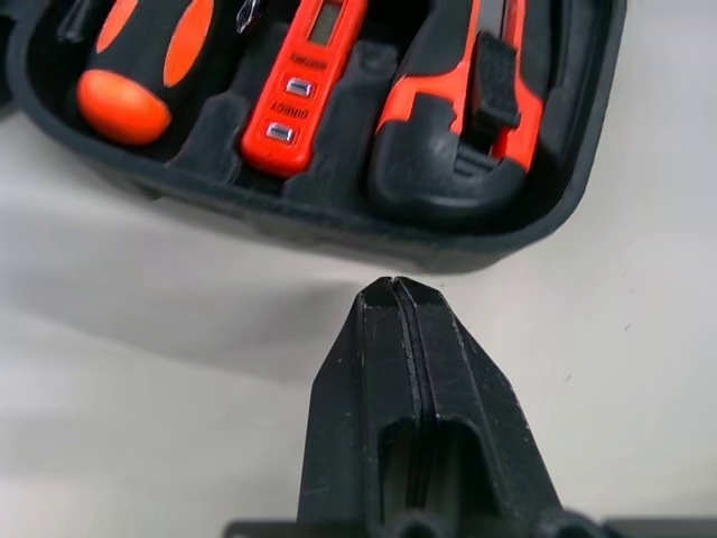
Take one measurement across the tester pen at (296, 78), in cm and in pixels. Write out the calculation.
Actual span ≈ 1.7 cm
Opposite edges: (272, 69), (329, 91)
Apparent span = √((329 − 272)² + (91 − 69)²) = 61 px
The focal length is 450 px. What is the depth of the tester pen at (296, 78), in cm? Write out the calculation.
Depth = focal length × actual span / apparent span = 450 × 1.7 / 61 = 12.5 cm
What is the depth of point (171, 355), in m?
0.106
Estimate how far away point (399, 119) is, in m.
0.105
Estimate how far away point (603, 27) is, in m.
0.122
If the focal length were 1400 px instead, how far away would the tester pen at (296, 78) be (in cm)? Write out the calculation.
Depth = focal length × actual span / apparent span = 1400 × 1.7 / 61 = 39.0 cm
